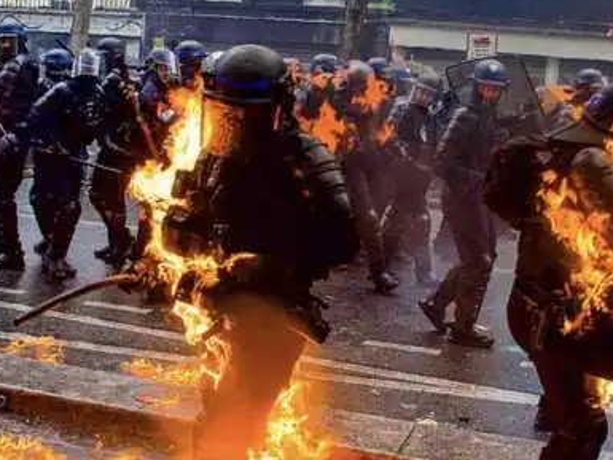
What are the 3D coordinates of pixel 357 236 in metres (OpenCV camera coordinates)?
(0.19, 0.02, 3.97)

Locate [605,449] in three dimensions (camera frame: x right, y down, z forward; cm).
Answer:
(174, 128, 620)

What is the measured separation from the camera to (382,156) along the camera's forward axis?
1200cm

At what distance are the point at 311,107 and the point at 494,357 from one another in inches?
215

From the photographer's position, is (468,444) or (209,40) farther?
(209,40)

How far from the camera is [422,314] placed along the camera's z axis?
10.0m

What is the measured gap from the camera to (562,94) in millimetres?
10535

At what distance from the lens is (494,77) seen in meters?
9.93

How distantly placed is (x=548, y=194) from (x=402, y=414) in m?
2.44

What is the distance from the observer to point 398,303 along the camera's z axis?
10.4 metres

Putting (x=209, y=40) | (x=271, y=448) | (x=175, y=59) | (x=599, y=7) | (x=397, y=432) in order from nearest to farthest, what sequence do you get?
(x=271, y=448) → (x=397, y=432) → (x=175, y=59) → (x=599, y=7) → (x=209, y=40)

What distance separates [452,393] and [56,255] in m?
4.86

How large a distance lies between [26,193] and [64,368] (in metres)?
11.0

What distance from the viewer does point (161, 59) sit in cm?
1145

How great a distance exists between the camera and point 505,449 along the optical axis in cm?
570

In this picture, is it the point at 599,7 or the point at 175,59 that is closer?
the point at 175,59

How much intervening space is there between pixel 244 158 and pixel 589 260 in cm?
170

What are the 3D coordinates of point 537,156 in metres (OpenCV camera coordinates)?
(1.06, -0.34, 4.88)

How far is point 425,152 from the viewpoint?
11.6m

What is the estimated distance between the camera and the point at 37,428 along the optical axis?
6.06 meters

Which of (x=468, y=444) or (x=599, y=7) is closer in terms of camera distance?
(x=468, y=444)

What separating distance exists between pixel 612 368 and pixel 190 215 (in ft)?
5.49

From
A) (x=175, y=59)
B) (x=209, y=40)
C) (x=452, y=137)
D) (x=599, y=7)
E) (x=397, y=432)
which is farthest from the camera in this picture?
(x=209, y=40)
